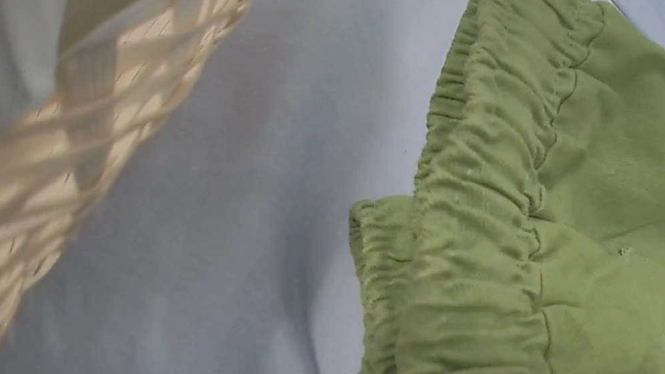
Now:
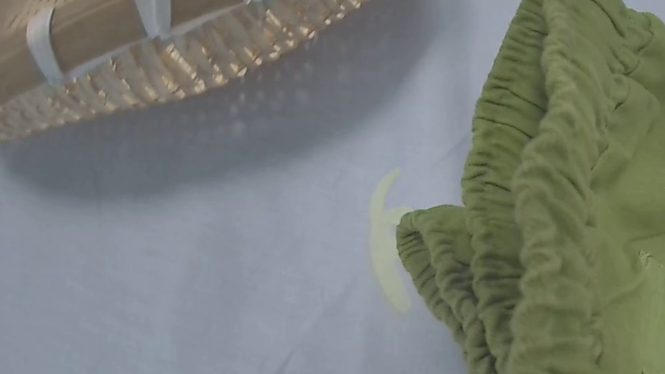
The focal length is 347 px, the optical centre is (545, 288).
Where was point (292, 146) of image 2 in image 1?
moved
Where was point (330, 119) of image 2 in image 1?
moved
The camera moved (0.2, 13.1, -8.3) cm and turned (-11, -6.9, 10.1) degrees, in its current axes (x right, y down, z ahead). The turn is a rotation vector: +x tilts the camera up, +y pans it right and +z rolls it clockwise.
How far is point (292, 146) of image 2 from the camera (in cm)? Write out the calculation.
Match in image 1: it moved, so can't triangulate
Depth by eye ≈ 10.9 cm
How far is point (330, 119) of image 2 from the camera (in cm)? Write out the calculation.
Match in image 1: it moved, so can't triangulate
Depth by eye ≈ 11.9 cm
